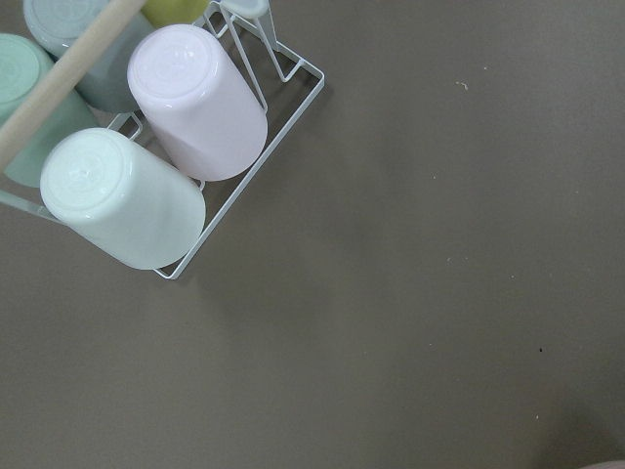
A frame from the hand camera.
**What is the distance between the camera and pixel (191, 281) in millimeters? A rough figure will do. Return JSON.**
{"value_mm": 392}

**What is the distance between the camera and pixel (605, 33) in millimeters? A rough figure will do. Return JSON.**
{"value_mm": 418}

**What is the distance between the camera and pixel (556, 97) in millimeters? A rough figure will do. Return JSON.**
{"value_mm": 410}

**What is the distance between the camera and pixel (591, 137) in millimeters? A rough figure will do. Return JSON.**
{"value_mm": 404}

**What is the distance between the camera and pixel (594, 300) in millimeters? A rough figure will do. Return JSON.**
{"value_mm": 383}

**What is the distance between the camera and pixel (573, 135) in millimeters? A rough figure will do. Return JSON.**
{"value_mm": 404}

